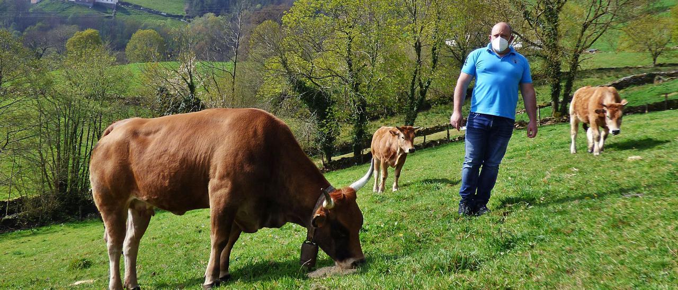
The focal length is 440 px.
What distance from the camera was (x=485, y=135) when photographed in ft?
20.9

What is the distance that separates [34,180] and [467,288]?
34819 mm

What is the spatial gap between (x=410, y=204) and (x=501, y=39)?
4.20 metres

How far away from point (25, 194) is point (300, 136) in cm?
1962

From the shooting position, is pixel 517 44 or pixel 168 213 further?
pixel 517 44

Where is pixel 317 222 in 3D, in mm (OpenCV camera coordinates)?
(-273, 986, 5574)

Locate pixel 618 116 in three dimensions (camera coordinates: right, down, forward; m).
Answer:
(8.04, -0.83, 12.59)

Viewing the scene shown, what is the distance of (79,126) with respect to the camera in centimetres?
3259

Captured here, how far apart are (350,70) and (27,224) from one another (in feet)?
83.8

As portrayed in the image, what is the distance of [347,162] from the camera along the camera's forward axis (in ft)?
116

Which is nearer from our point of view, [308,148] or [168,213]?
[168,213]

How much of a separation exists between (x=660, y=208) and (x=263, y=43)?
42.7 metres

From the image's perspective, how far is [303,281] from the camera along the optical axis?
5.07 metres

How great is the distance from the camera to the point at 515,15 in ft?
103

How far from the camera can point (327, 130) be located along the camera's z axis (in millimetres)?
34594

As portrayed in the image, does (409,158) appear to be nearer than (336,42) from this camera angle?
Yes

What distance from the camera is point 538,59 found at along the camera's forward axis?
37.7m

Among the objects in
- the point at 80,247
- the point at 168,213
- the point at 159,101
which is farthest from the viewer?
the point at 159,101

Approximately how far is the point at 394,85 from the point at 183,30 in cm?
3344

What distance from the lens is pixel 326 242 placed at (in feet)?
18.5

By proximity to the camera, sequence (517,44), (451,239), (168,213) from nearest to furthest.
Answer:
(451,239), (168,213), (517,44)

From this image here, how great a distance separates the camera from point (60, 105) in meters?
31.3

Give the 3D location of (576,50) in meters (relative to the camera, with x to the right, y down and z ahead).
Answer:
(17.09, -6.80, 31.55)
